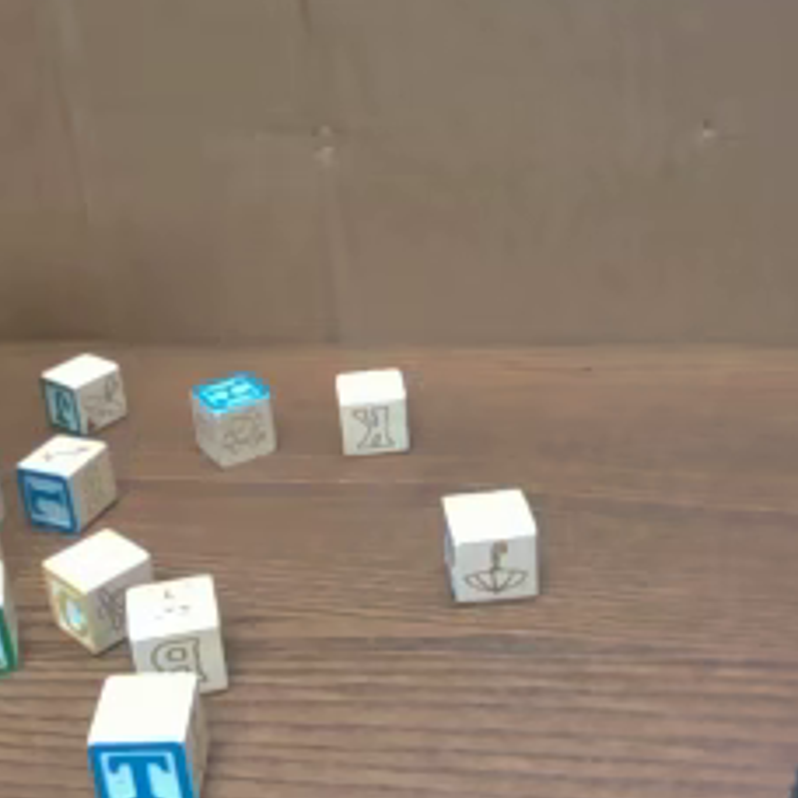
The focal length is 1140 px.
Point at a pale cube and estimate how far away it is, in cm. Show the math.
Position in the image: (484, 519)
Endpoints: (491, 495), (491, 600)
Apparent span = 600 - 495 = 105 px
Actual span ≈ 3.8 cm
Depth = focal length * actual span / apparent span = 1140 * 3.8 / 105 = 41.3 cm
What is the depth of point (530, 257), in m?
0.59
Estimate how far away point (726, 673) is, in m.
0.37
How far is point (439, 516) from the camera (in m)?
0.47
